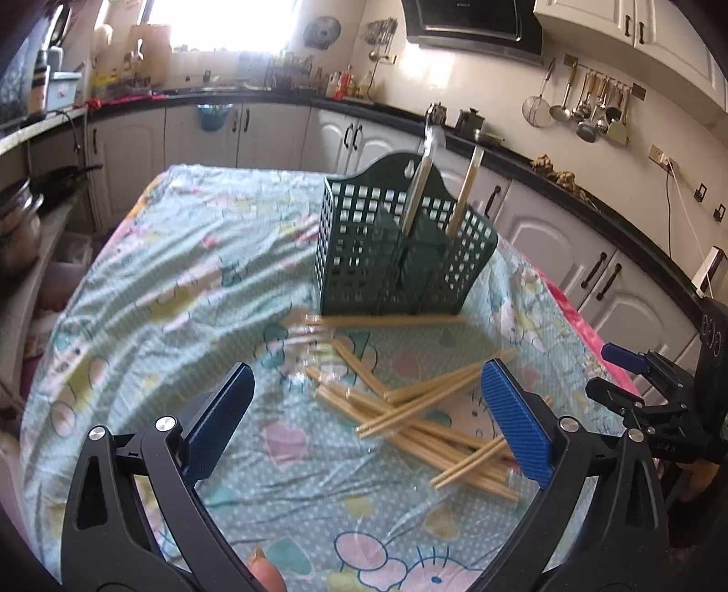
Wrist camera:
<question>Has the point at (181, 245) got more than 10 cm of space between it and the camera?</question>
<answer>yep</answer>
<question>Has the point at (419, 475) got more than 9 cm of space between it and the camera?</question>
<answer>yep</answer>
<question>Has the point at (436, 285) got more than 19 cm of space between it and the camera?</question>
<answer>yep</answer>
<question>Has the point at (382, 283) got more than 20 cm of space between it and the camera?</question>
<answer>yep</answer>
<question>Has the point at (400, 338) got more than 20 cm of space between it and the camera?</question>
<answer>yep</answer>
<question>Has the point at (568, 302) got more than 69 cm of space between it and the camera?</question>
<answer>nope</answer>
